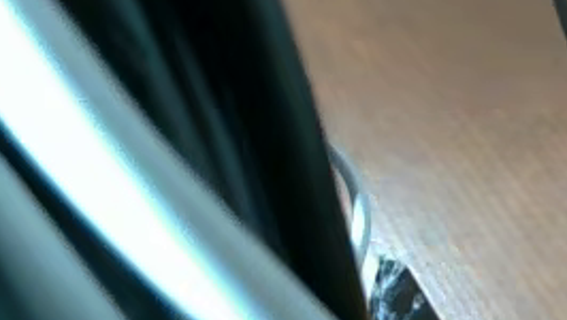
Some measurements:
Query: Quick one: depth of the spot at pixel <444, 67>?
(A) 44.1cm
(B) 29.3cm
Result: B
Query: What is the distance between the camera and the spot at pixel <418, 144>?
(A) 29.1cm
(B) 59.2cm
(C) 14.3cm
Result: A
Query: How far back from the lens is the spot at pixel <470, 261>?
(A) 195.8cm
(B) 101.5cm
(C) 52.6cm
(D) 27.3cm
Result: D
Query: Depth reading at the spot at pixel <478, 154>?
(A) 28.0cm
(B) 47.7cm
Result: A
